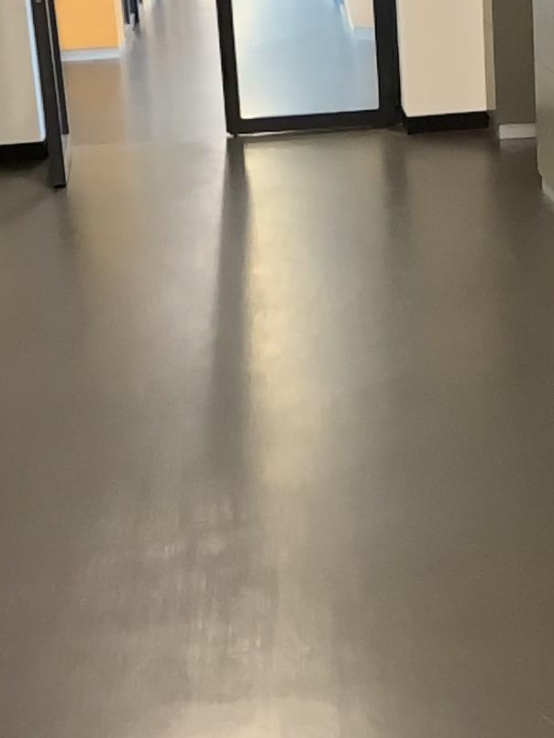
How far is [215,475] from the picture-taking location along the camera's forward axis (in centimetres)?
378

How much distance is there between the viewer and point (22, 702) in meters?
2.92

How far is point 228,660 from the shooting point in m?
2.98

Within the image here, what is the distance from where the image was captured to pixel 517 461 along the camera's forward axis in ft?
12.2

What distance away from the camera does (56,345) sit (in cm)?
480

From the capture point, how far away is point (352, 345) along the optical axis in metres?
4.62

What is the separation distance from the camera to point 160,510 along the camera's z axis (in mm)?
3626

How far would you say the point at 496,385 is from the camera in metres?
4.21
